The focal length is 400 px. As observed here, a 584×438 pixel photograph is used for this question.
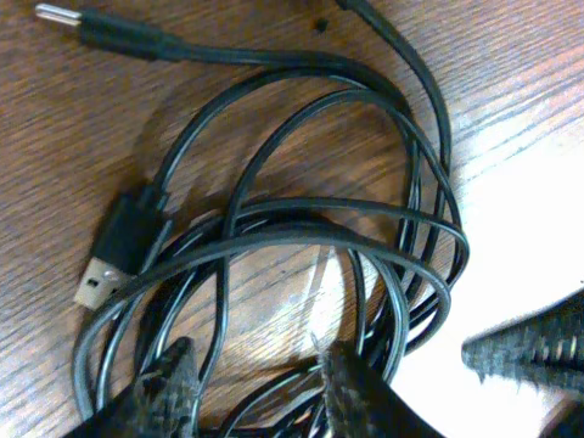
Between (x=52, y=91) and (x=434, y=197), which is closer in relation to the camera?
(x=52, y=91)

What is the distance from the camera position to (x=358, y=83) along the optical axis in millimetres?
124

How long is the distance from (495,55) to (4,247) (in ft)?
0.578

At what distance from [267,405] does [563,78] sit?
19.6 cm

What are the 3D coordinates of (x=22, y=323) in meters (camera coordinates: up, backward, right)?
(-0.026, -0.095, -0.068)

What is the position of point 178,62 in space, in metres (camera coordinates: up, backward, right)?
(0.038, -0.095, -0.028)

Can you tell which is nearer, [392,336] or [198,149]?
[198,149]

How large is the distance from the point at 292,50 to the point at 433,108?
6.3cm

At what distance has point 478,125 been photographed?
0.166 metres

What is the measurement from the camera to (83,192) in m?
0.093

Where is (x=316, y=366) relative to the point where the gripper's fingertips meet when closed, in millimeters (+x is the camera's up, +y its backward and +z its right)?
(-25, -63, 16)

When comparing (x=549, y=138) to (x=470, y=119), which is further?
(x=549, y=138)

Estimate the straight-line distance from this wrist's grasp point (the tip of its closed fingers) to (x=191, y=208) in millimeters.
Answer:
45

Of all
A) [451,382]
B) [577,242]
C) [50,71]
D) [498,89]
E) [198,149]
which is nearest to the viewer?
[50,71]

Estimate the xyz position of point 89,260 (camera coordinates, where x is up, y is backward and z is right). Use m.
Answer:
(-0.011, -0.099, -0.053)

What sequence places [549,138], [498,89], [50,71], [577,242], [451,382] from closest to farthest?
[50,71]
[498,89]
[549,138]
[451,382]
[577,242]

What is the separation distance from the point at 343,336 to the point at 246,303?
0.177ft

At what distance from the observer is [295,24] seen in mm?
108

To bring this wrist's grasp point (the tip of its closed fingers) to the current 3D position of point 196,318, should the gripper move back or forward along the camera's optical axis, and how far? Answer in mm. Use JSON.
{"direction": "forward", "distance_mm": 28}

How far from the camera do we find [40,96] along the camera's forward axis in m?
0.082

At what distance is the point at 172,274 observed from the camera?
104 mm

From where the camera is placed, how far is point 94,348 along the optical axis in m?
0.107

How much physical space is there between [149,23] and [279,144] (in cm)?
4.5

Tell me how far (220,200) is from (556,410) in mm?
395

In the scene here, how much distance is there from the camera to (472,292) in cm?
21.0

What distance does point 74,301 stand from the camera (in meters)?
0.101

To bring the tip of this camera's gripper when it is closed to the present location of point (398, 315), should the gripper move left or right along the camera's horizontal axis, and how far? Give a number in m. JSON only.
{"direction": "right", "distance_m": 0.048}
